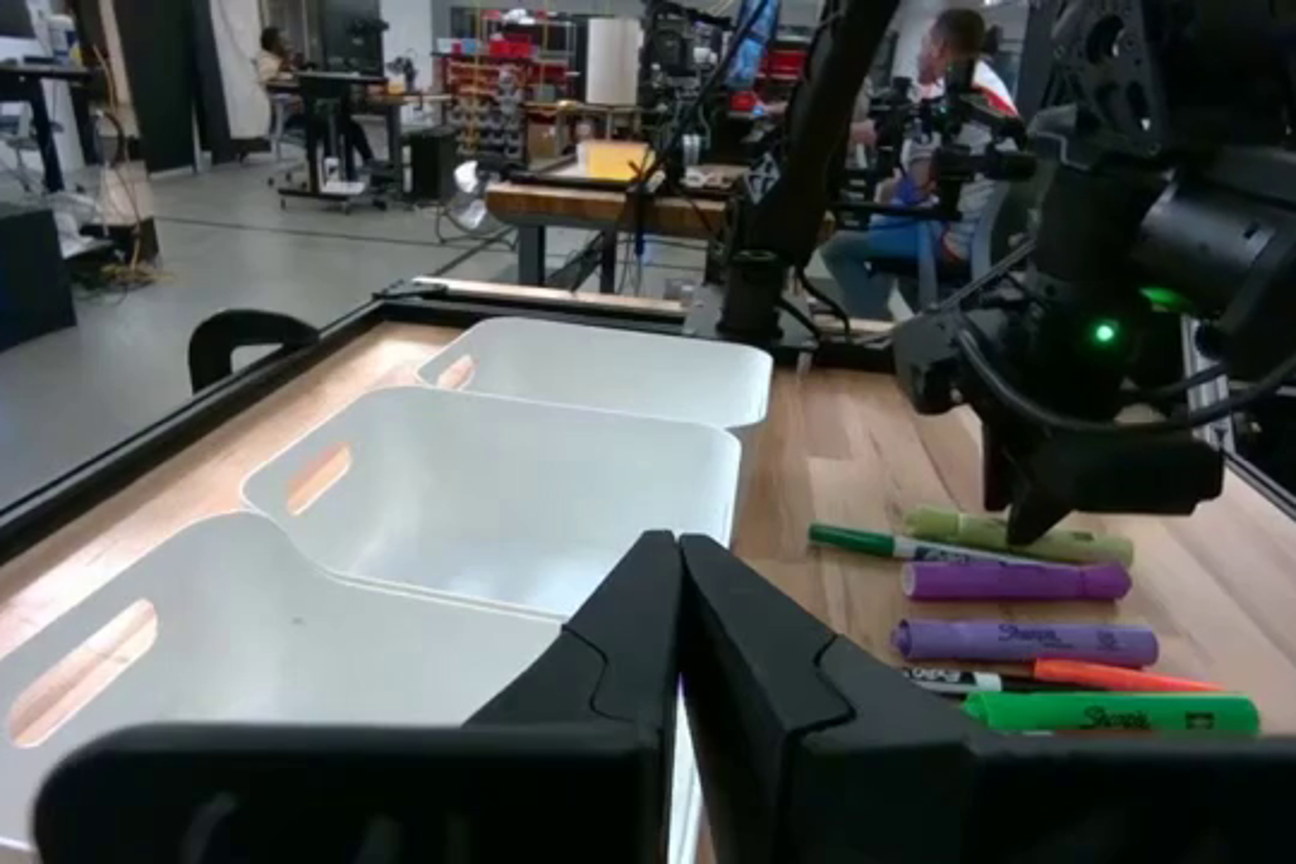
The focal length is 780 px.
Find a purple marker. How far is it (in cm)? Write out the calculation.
Pixel: (927, 639)
Endpoints: (894, 638), (1157, 647)
Apparent span = √((1157 − 894)² + (647 − 638)²) = 263 px
Real span ≈ 12.0 cm
Depth = focal length × real span ÷ apparent span = 780 × 12.0 ÷ 263 = 35.6 cm
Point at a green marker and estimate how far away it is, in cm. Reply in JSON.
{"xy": [1016, 711], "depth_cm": 31.2}
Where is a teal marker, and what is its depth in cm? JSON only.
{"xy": [862, 541], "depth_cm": 43.6}
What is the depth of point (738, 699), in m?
0.076
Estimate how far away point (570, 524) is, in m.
0.421
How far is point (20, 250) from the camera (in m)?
2.833
